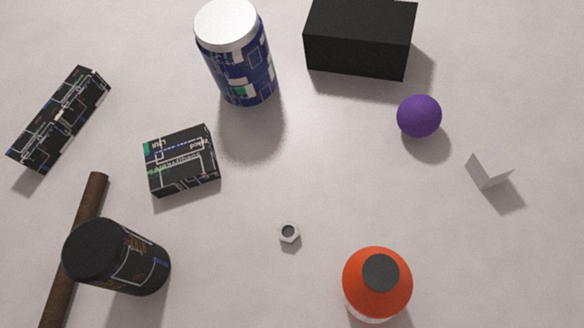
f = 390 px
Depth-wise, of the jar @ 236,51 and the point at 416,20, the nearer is the jar @ 236,51.
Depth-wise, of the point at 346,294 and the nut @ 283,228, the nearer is the point at 346,294.
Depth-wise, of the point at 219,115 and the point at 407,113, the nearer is the point at 407,113.
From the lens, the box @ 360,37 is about 510 millimetres away.
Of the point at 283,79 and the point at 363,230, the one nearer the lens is the point at 363,230.
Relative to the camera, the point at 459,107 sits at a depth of 533 millimetres.
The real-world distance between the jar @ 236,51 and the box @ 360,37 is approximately 164 millimetres.
